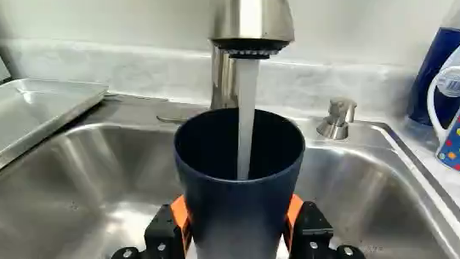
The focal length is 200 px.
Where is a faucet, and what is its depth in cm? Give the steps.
Pixel: (251, 20)
Edge pixels: (210, 27), (292, 25)
Span in the image = sqrt((292 - 210)^2 + (27 - 25)^2) = 82 px
Actual span ≈ 4.6 cm
Distance = focal length * actual span / span in the image = 200 * 4.6 / 82 = 11.2 cm
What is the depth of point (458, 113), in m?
0.277
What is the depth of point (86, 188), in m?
0.371
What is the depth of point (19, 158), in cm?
26.9
